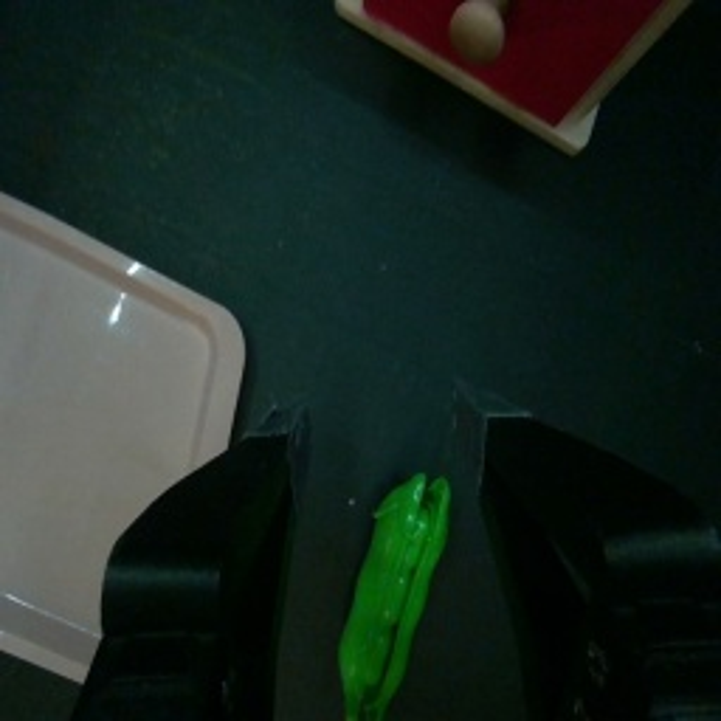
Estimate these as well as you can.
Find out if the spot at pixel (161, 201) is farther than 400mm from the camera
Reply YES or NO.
NO
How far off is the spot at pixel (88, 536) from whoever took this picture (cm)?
20.7cm
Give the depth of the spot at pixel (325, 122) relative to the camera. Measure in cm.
22.8cm
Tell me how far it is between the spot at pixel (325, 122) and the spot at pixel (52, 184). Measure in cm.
13.9cm
